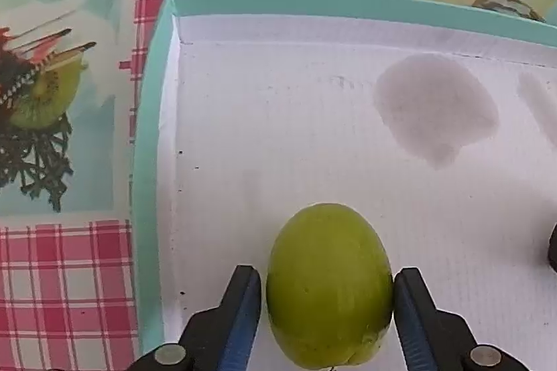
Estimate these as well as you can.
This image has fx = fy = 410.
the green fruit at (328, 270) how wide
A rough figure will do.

3 cm.

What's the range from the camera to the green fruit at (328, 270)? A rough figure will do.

10 cm.

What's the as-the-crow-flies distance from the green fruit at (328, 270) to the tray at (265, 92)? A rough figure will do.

8 cm.

